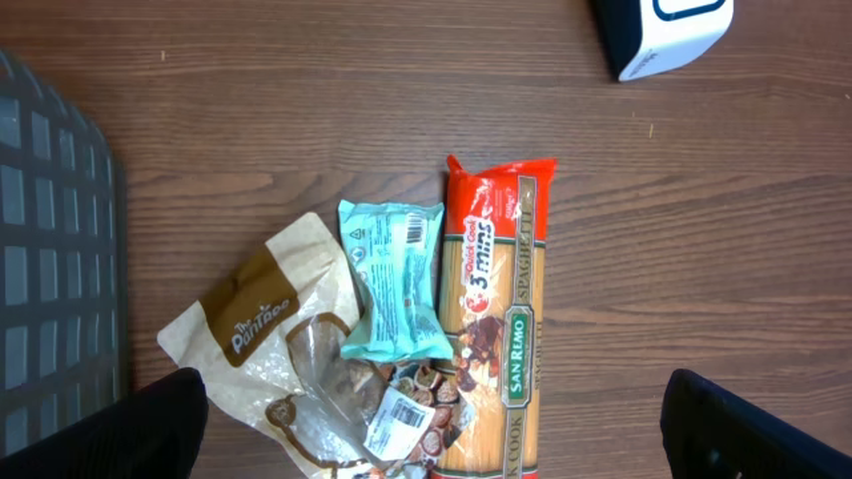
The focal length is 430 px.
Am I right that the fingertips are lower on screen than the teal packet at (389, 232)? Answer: Yes
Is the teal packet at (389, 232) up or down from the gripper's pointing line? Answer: Down
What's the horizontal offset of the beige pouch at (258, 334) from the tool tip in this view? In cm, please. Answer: 12.1cm left
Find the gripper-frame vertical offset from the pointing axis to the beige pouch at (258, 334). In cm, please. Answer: 12.4cm down
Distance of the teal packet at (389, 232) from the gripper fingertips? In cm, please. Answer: Approx. 24.7cm
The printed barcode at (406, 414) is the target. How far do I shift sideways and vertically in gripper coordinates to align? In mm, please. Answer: 15mm left and 175mm down
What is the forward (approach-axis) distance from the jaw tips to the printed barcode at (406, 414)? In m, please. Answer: Approx. 0.152m
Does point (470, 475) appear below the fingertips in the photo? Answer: Yes
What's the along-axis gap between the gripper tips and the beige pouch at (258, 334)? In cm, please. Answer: Approx. 17.7cm
